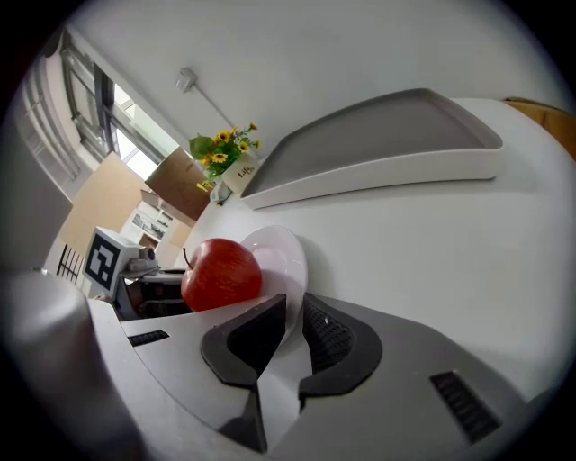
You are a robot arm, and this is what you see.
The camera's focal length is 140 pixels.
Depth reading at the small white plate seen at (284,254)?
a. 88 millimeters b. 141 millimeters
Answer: b. 141 millimeters
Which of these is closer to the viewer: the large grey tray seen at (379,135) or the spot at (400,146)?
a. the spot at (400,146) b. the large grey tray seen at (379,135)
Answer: a. the spot at (400,146)
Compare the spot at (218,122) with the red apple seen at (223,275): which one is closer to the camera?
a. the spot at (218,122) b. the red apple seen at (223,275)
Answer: b. the red apple seen at (223,275)
